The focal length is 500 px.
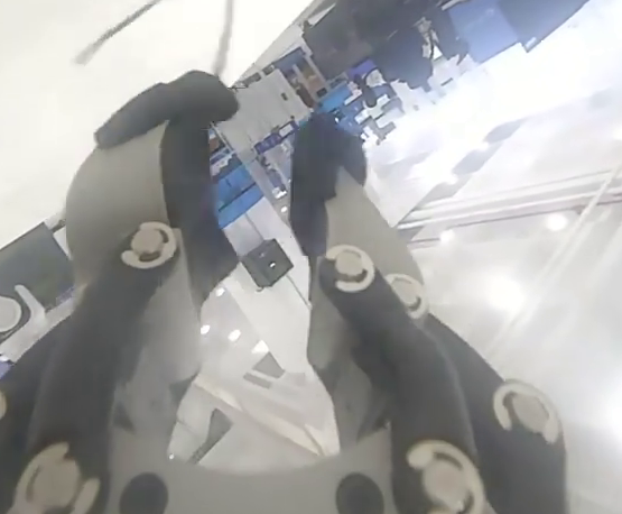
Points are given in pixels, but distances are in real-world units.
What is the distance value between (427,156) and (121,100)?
884.9 cm

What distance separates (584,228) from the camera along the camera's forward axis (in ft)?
29.567

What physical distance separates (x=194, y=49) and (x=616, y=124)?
10176 mm

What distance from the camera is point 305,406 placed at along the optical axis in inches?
357.54

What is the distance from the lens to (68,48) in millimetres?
182

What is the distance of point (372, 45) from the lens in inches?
152.46

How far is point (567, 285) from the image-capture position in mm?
8940

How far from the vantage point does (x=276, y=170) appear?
6.600 metres

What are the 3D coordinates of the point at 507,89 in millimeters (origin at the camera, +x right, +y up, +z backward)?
(3249, 2863, -8276)

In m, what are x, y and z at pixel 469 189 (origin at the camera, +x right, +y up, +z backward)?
(2.834, 1.345, -9.376)

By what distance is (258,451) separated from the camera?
9.771 meters

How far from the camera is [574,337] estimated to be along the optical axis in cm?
850.5

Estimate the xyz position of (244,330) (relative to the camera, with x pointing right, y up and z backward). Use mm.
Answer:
(-1242, -1188, -9382)

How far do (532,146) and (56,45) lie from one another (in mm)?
9969

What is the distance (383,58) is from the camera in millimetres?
3914
